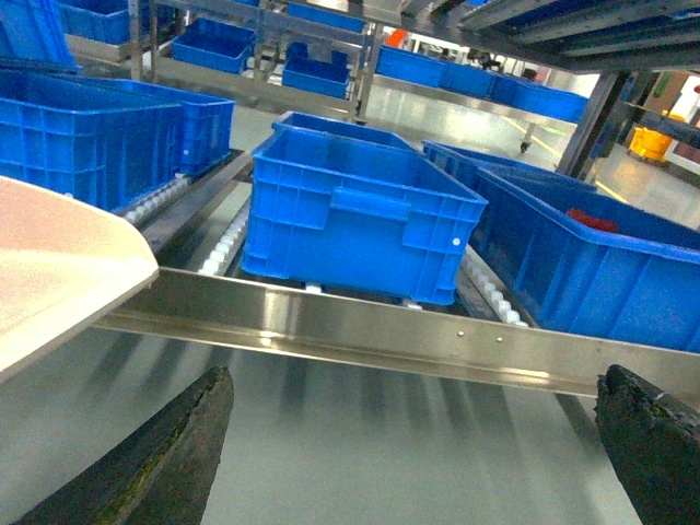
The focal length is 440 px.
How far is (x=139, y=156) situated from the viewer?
77.4cm

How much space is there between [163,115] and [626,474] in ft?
3.10

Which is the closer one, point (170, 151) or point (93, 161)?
point (93, 161)

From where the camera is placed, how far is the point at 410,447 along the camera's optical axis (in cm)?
81.7

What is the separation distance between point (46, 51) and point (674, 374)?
5.193 feet

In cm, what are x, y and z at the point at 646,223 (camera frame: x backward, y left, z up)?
(-92.2, -61.1, 10.0)

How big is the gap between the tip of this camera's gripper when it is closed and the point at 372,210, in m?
0.47

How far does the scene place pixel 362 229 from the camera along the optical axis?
59.3cm

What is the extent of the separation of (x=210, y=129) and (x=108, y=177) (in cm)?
49.2

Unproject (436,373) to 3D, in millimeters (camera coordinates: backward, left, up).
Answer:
(-591, -104, -141)

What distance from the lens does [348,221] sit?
1.922ft

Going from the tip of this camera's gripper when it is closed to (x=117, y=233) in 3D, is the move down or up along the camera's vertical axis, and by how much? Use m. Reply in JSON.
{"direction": "up", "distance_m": 0.048}

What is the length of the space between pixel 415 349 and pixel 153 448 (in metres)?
0.54

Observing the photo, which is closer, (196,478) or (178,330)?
(196,478)

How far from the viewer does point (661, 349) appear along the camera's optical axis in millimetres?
627

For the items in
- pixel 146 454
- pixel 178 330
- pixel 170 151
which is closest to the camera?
pixel 146 454

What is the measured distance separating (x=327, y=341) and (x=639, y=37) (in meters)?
0.91

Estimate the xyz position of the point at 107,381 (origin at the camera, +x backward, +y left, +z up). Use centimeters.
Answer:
(-75.5, 44.6, -19.6)

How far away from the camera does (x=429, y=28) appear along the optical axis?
1273 millimetres

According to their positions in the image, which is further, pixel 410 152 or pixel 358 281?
pixel 410 152

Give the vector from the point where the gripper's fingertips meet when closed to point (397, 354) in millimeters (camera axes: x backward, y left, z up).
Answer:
(-497, -42, -94)

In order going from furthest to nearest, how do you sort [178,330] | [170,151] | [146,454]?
[170,151]
[178,330]
[146,454]

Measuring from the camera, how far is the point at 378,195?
57.2 centimetres

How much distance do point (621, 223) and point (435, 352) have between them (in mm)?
662

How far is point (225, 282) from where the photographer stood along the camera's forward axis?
0.54m

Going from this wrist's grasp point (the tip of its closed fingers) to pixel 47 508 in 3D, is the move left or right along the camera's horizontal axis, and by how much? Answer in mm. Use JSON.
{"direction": "left", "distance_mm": 53}

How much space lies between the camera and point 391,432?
0.84 metres
